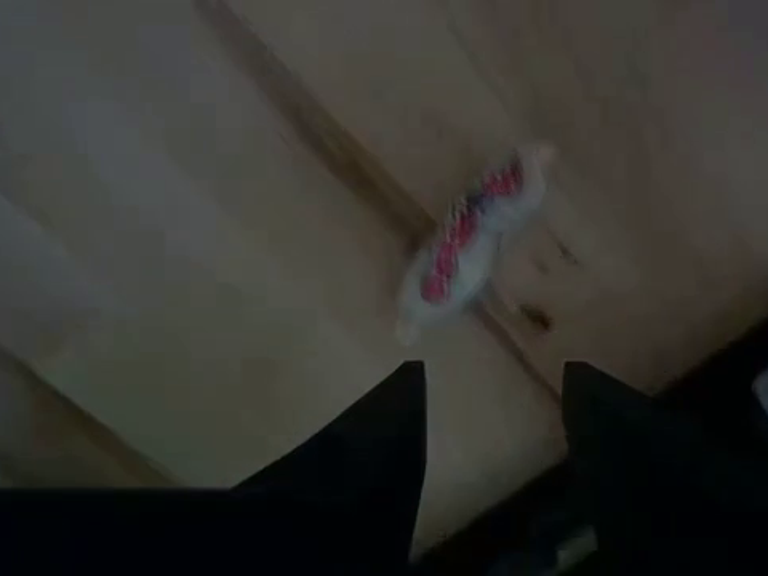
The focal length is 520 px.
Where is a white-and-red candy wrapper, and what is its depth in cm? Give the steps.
Position in the image: (452, 266)
Edge pixels: (402, 337), (539, 144)
Size in the image = √((539 - 402)² + (337 - 144)²) = 237 px
Physical size ≈ 8.2 cm
Depth = focal length · physical size / size in the image = 520 · 8.2 / 237 = 18.0 cm
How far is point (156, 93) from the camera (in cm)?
15.5
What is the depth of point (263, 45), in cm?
15.3
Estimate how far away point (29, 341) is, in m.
0.180
